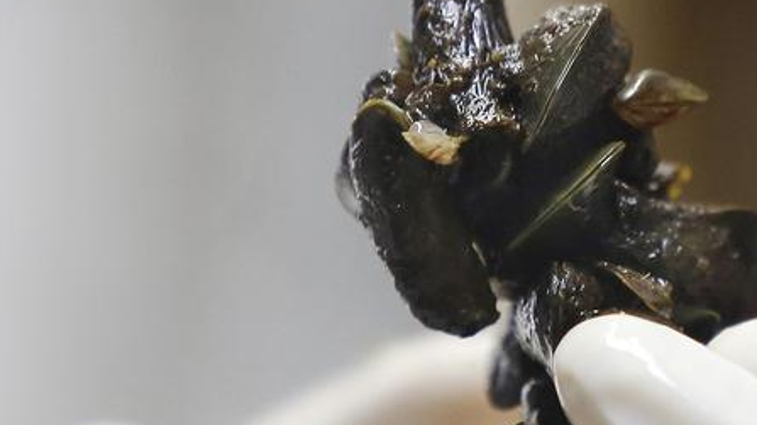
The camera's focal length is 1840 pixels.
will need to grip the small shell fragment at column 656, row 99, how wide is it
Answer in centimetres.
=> 0.6 cm
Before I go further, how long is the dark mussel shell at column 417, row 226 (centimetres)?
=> 2.7 cm
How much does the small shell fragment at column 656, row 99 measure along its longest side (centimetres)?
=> 1.0 cm
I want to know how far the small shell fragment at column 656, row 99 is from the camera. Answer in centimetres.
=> 20.3 cm
